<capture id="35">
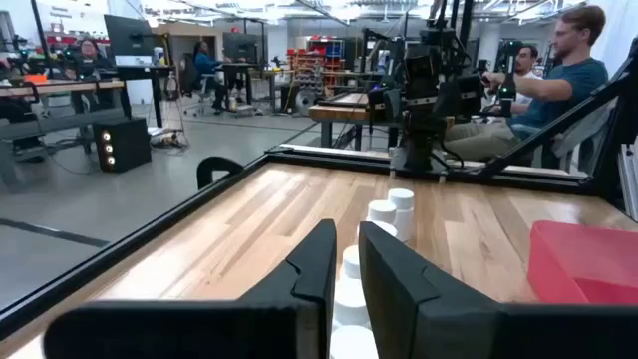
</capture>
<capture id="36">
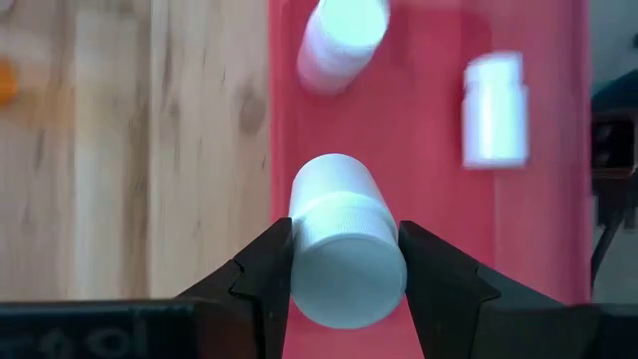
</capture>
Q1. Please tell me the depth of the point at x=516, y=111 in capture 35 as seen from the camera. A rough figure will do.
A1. 7 feet.

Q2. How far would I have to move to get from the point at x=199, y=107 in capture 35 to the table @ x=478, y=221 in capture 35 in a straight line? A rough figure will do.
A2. 18 feet.

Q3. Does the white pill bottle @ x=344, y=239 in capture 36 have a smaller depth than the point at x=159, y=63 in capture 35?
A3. Yep.

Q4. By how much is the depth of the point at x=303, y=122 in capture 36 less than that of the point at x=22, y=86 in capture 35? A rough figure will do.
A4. 8 feet.

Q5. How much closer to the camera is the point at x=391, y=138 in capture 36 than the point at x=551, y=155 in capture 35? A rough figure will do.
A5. 6 feet.

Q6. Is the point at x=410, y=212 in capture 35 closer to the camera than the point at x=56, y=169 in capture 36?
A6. Nope.

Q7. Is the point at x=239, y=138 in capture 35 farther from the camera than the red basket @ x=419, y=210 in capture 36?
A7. Yep.

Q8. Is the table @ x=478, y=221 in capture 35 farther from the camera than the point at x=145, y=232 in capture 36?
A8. Yep.

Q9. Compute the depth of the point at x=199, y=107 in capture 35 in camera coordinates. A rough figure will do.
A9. 18 feet.

